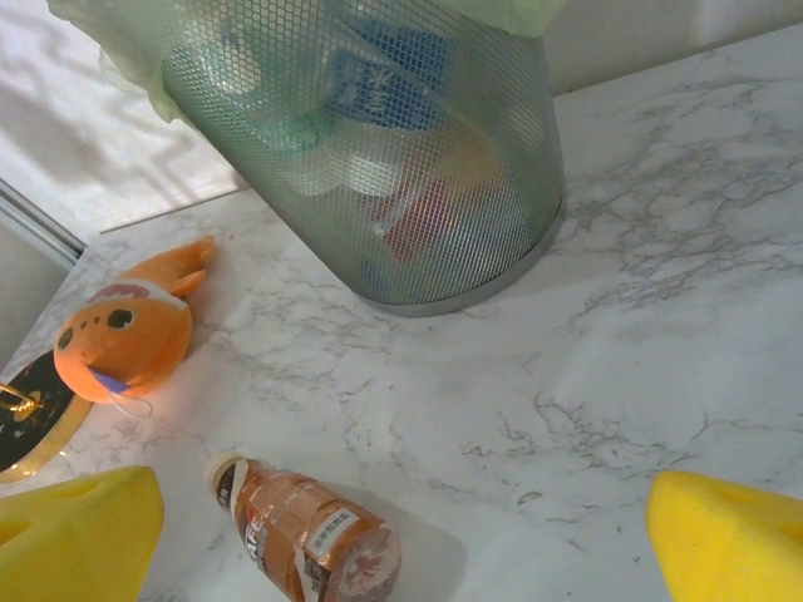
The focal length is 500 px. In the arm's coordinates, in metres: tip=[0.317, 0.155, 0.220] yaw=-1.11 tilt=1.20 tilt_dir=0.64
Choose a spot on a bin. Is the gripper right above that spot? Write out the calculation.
Bin: pixel (389, 124)
Going straight down, the gripper lands: below the image
Error right in the image ≈ -0.021 m
Error up in the image ≈ 0.203 m
Image right, in the arm's axes = (cos(yaw), sin(yaw)) = (cos(-1.11), sin(-1.11)) = (0.445, -0.896)
Image up, in the arm's axes = (-sin(yaw), cos(yaw)) = (0.896, 0.445)
Move = error right × image right + error up × image up = -0.021 × (0.445, -0.896) + 0.203 × (0.896, 0.445) = (0.173, 0.109) m
New position = tip + move = (0.317, 0.155) + (0.173, 0.109) = (0.490, 0.264) m
Length of the move = √(0.173² + 0.109²) = 0.204 m
Lined up (within 0.02 m)? 0.204 ≥ 0.02, so no
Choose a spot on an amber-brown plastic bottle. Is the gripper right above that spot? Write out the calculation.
Amber-brown plastic bottle: pixel (324, 551)
Going straight down, the gripper lands: below the image
Error right in the image ≈ -0.106 m
Error up in the image ≈ 0.036 m
Image right, in the arm's axes = (cos(yaw), sin(yaw)) = (cos(-1.11), sin(-1.11)) = (0.445, -0.896)
Image up, in the arm's axes = (-sin(yaw), cos(yaw)) = (0.896, 0.445)
Move = error right × image right + error up × image up = -0.106 × (0.445, -0.896) + 0.036 × (0.896, 0.445) = (-0.015, 0.111) m
New position = tip + move = (0.317, 0.155) + (-0.015, 0.111) = (0.302, 0.266) m
Length of the move = √((-0.015)² + 0.111²) = 0.112 m
Lined up (within 0.02 m)? 0.112 ≥ 0.02, so no
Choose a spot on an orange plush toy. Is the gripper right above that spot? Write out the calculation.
Orange plush toy: pixel (121, 345)
Going straight down, the gripper lands: below the image
Error right in the image ≈ -0.319 m
Error up in the image ≈ 0.215 m
Image right, in the arm's axes = (cos(yaw), sin(yaw)) = (cos(-1.11), sin(-1.11)) = (0.445, -0.896)
Image up, in the arm's axes = (-sin(yaw), cos(yaw)) = (0.896, 0.445)
Move = error right × image right + error up × image up = -0.319 × (0.445, -0.896) + 0.215 × (0.896, 0.445) = (0.051, 0.381) m
New position = tip + move = (0.317, 0.155) + (0.051, 0.381) = (0.368, 0.536) m
Length of the move = √(0.051² + 0.381²) = 0.384 m
Lined up (within 0.02 m)? 0.384 ≥ 0.02, so no
